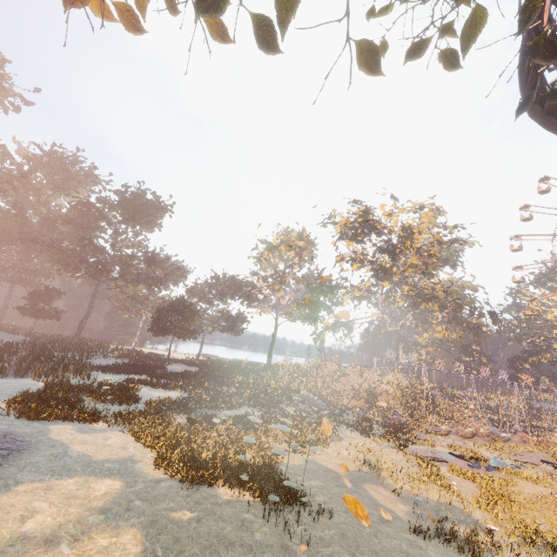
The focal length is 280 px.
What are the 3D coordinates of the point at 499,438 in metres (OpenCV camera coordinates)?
(24.40, 17.66, 30.80)

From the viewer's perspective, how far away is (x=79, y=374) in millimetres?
21234

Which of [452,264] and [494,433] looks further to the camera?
[452,264]

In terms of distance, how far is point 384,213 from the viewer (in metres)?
34.9

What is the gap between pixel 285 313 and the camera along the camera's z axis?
225ft

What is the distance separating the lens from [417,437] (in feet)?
79.9

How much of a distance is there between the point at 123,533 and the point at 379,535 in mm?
6811

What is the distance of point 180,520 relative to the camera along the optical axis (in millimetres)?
6887

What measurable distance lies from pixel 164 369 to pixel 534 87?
35058 millimetres

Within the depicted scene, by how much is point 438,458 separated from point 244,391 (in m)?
15.2

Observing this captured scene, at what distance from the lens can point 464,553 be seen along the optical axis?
8133mm

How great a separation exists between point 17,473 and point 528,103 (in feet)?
51.0

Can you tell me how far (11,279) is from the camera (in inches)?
2147

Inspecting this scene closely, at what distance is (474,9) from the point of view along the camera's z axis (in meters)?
4.73

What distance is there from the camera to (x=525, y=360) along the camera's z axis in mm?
53562

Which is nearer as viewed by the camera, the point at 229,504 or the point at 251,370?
the point at 229,504

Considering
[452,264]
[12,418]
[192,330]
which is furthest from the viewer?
[452,264]

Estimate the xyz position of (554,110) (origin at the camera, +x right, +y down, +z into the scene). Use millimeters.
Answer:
(9193, -5603, 9266)

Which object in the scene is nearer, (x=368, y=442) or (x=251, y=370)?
(x=368, y=442)

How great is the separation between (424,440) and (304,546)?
22743mm

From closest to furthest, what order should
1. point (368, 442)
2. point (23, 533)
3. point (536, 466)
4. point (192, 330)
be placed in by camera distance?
point (23, 533)
point (368, 442)
point (536, 466)
point (192, 330)

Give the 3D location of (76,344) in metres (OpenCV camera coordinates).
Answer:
(-25.32, 8.22, 34.84)

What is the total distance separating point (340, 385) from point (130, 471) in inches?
1389
